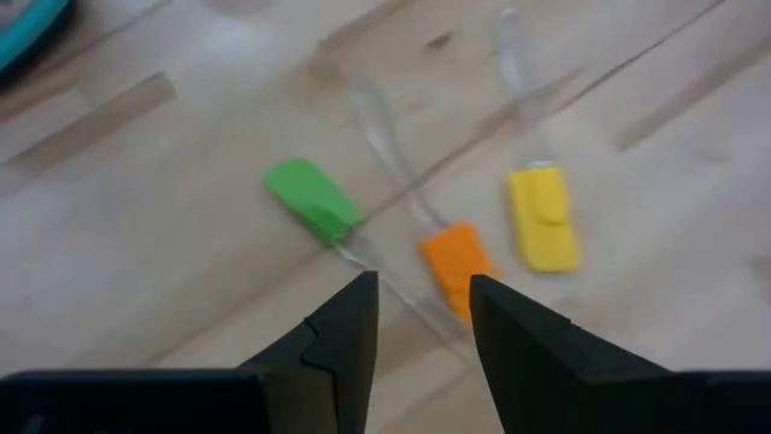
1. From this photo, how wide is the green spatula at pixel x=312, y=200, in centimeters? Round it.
Maybe 3 cm.
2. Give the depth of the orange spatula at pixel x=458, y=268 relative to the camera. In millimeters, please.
I'd say 242 mm.
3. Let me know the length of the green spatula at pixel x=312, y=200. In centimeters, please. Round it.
7 cm.
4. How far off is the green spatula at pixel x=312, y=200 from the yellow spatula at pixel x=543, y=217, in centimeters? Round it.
They're about 15 cm apart.
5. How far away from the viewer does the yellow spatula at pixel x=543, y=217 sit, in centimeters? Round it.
It's roughly 25 cm from the lens.
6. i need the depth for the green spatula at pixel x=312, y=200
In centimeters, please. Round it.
The camera is 26 cm from the green spatula at pixel x=312, y=200.
